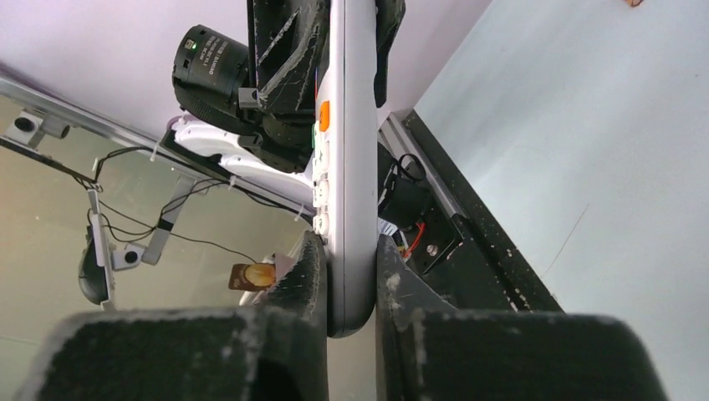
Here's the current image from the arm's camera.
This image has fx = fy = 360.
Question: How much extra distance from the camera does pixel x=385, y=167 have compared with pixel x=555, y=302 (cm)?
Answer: 14 centimetres

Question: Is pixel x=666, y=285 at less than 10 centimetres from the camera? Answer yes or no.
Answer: no

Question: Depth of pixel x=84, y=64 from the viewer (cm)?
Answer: 61 centimetres

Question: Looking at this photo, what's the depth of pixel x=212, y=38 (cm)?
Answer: 27 centimetres

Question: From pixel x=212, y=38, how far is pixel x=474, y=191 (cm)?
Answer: 33 centimetres

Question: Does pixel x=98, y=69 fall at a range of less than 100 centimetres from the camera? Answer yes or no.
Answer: yes

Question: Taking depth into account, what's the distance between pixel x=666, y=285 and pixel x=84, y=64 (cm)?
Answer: 82 centimetres

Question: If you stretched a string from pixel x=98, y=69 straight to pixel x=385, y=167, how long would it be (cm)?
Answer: 55 centimetres

